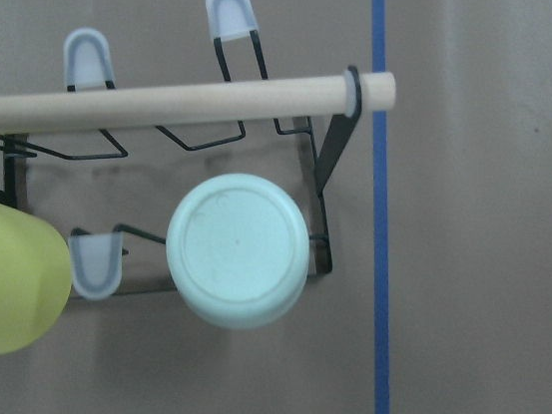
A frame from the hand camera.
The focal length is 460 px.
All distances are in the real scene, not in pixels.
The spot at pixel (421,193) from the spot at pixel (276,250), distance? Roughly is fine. 20 cm.
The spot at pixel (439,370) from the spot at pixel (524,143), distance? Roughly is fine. 18 cm.
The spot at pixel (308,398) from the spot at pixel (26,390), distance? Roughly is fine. 20 cm.
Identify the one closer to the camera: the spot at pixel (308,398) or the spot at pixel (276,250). The spot at pixel (276,250).
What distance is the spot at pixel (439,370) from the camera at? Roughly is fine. 33 cm.
